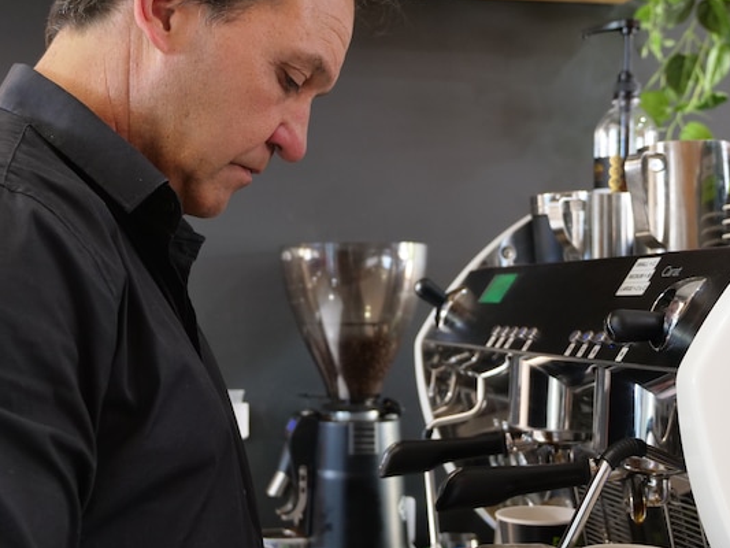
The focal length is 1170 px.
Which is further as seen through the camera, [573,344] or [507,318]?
[507,318]

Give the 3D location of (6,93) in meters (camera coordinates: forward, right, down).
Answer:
(0.88, -0.27, -0.14)

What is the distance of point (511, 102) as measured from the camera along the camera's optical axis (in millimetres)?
1996

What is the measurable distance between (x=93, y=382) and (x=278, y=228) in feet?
3.98

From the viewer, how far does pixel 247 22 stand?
92cm

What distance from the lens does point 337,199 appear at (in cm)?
193

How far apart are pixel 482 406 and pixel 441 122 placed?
875mm

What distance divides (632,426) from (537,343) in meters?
0.23

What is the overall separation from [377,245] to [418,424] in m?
0.37

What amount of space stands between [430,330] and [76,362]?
83 centimetres

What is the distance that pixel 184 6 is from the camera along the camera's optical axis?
90cm

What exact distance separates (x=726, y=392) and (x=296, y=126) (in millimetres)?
473

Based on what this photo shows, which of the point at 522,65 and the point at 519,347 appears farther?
the point at 522,65

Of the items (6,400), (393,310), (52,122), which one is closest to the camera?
(6,400)

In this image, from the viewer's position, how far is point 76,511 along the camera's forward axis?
0.67 metres

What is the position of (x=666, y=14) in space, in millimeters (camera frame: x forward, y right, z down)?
(1933, 488, -421)

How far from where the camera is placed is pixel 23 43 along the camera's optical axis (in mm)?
1808

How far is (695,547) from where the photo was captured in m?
0.93

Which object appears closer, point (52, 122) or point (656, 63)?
point (52, 122)

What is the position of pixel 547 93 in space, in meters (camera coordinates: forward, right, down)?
(2.00, 0.31, -0.31)

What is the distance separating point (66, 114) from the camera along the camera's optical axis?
0.86 m

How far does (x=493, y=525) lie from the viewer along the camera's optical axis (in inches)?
52.4

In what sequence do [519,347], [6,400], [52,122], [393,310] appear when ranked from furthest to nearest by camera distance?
[393,310] > [519,347] > [52,122] > [6,400]
